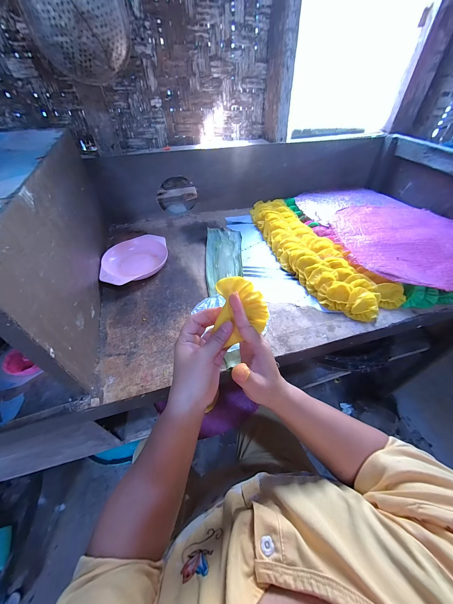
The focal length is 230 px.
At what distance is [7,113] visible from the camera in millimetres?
597

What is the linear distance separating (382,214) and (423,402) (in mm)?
746

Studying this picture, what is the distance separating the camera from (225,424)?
1.929 ft

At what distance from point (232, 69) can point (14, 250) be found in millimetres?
782

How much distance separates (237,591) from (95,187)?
2.577ft

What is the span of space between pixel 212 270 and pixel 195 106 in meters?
0.553

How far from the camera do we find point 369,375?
103.4cm

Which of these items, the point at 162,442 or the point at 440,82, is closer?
the point at 162,442

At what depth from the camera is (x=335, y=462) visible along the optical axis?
0.983ft

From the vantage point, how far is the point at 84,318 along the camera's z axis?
375mm

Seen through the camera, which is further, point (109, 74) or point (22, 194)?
point (109, 74)

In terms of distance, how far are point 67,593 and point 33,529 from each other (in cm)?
90.6

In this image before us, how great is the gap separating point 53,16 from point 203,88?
15.18 inches

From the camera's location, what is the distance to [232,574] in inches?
7.53

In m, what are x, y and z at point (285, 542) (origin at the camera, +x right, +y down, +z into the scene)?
(0.055, 0.224, 0.212)

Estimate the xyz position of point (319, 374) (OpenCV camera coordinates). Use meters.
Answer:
(0.278, 0.216, 0.676)

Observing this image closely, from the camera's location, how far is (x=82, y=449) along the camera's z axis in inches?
20.10

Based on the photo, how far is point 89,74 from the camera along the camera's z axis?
19.14 inches

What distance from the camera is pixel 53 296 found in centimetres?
29.6

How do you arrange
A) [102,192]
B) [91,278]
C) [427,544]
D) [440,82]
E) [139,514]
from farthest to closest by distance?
[440,82], [102,192], [91,278], [139,514], [427,544]

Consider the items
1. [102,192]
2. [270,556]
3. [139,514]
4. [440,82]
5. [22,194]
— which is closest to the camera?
[270,556]

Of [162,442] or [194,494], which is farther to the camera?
[194,494]

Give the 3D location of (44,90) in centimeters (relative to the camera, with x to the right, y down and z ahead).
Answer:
(-47.1, -54.6, 58.9)
